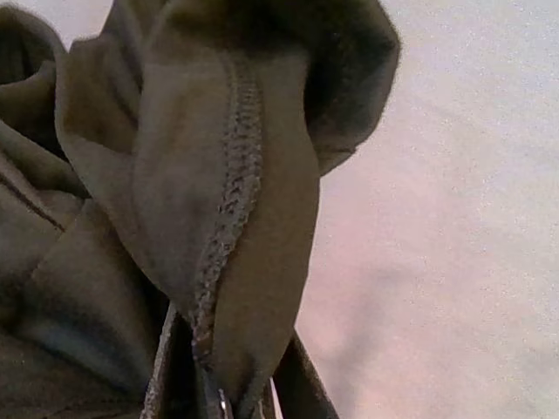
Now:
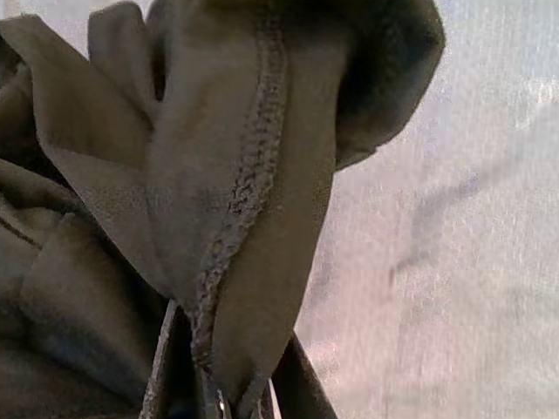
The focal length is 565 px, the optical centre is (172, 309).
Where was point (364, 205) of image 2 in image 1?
[490, 349]
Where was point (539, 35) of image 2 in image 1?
out of view
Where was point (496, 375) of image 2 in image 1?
out of view
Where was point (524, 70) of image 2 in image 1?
out of view
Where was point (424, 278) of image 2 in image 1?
out of view
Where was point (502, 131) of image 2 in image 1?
out of view
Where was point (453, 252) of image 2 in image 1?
out of view
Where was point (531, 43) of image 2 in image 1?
out of view
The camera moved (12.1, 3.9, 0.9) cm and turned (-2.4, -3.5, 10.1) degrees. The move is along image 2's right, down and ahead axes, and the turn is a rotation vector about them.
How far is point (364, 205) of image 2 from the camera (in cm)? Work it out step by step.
In image 1: (490, 349)
Lens distortion: small
Without the rotation = (490, 349) rotated by (2.4, 3.5, -10.1) degrees = (537, 265)
Parallax in x = 537 − 364 = 173 px
Pixels from centre = 537 − 172 = 365 px
Depth = (focal length × move right − pixels from centre × move ahead) / parallax = (565 × 12.1 − 365 × 0.9) / 173 = (6836.5 − 328.5) / 173 = 6508 / 173 = 37.6 cm
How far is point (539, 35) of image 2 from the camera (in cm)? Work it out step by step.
In image 1: out of view, so can't triangulate
Depth ≈ 36.9 cm
